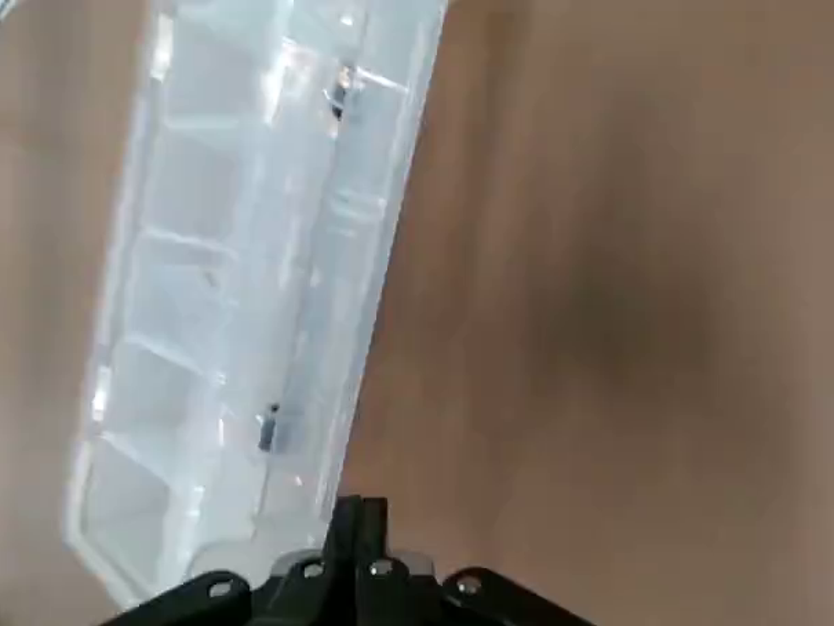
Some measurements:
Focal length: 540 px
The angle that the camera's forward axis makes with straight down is 35 deg.
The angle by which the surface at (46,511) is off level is 0 deg.
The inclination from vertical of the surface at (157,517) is 68 deg.
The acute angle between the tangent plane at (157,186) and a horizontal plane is 22 deg.
